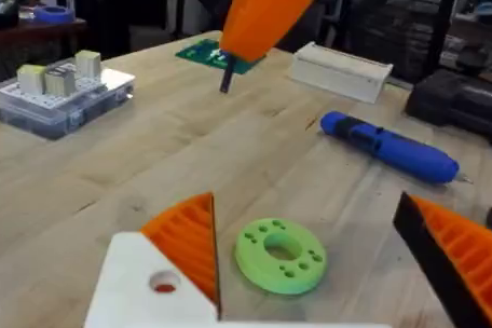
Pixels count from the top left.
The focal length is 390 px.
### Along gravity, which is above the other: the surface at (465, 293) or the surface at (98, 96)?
The surface at (465, 293)

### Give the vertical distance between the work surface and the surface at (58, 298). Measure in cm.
0.0 centimetres

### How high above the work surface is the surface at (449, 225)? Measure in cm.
21.5 centimetres

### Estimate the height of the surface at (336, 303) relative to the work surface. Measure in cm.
0.0 centimetres

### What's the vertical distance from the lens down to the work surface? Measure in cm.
28.5 centimetres

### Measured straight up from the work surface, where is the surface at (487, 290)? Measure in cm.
21.6 centimetres

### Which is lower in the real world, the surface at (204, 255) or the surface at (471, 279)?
The surface at (204, 255)

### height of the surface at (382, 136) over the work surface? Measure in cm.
3.7 centimetres

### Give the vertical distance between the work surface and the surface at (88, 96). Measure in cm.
3.2 centimetres

